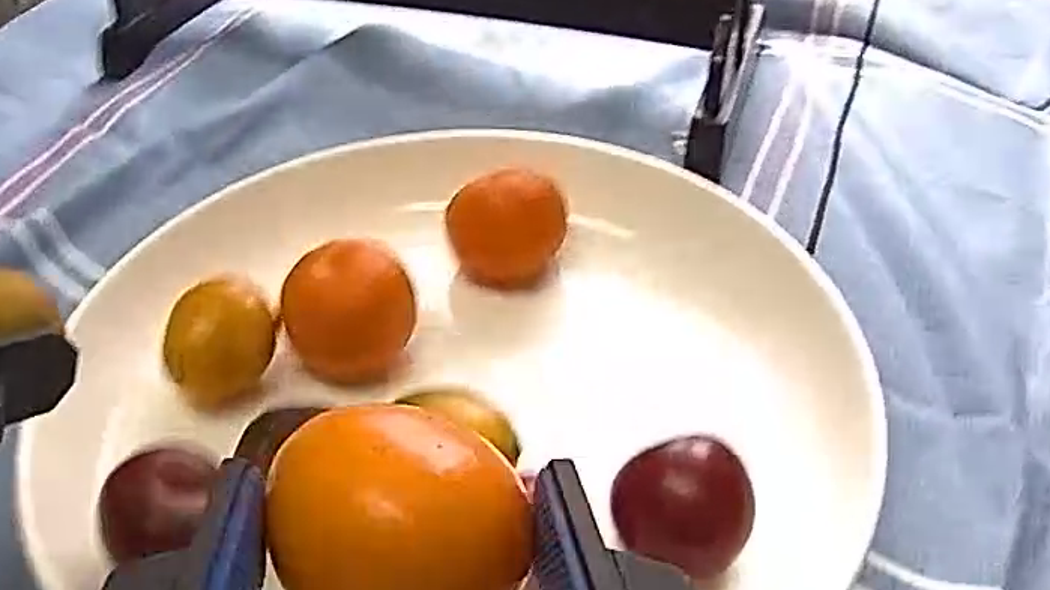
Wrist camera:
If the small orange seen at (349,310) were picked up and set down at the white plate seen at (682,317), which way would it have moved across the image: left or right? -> right
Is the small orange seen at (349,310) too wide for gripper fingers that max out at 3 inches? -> nope
